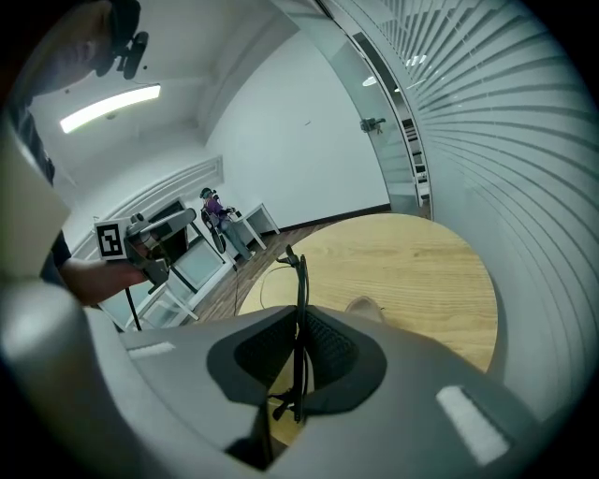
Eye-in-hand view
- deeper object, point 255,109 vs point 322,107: Point 255,109
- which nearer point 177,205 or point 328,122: Point 328,122
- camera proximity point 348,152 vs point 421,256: Point 421,256
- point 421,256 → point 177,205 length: 3.55m
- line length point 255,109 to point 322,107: 1.06m
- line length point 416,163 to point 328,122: 1.22m
